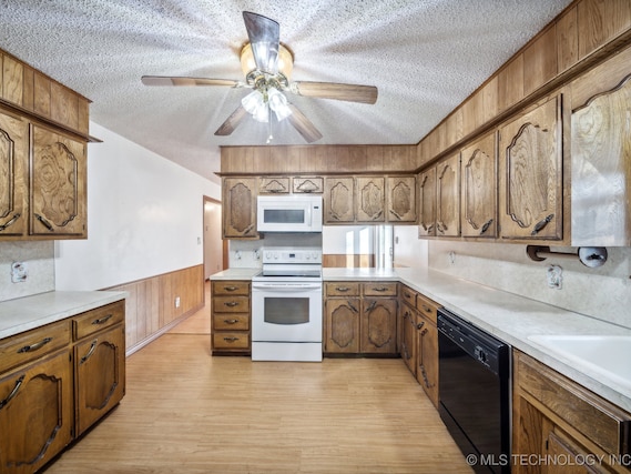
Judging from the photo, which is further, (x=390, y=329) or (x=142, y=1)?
(x=390, y=329)

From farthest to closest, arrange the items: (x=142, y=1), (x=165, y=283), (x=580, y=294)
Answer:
(x=165, y=283), (x=580, y=294), (x=142, y=1)

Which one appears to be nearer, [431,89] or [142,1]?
[142,1]

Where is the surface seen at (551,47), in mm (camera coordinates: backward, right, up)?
(-1348, 1125, 904)

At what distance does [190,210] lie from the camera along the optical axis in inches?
175

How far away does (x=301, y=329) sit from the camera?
287cm

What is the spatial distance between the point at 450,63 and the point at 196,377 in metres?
3.10

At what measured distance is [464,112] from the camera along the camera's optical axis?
84.2 inches

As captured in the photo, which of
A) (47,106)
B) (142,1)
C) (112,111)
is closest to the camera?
(142,1)

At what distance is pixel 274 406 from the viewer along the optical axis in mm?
2134

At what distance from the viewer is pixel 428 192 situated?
2910mm

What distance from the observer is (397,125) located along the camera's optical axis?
2.63m

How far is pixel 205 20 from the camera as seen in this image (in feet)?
4.28

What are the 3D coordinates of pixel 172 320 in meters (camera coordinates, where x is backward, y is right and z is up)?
(-3.76, -1.93, -1.12)

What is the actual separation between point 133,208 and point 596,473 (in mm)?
3790

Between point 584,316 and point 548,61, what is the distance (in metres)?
1.29

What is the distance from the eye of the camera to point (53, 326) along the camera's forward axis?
152cm

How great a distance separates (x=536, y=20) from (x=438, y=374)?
82.4 inches

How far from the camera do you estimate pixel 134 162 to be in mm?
3099

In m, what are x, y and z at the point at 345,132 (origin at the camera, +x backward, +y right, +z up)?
(-2.79, 0.30, 1.04)

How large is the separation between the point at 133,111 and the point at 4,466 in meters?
2.31

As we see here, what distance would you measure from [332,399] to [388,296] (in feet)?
3.73
